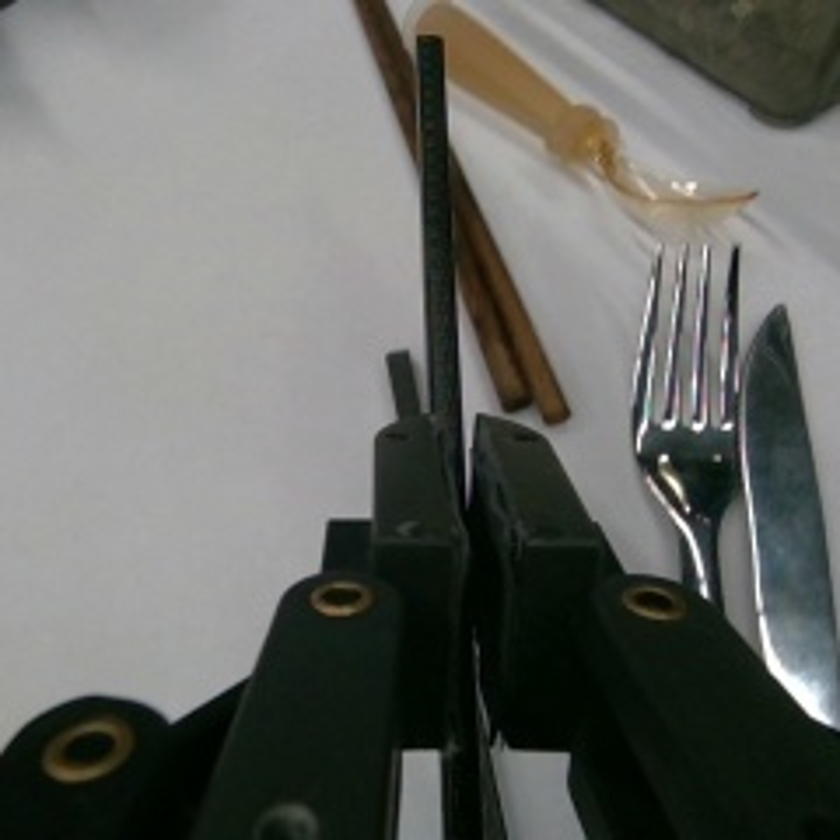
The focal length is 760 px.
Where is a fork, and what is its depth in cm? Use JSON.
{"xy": [684, 442], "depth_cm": 16.9}
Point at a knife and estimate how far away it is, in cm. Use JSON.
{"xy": [782, 495], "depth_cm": 15.8}
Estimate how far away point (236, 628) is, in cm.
16.4
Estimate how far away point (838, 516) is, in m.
0.16
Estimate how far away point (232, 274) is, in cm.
21.6
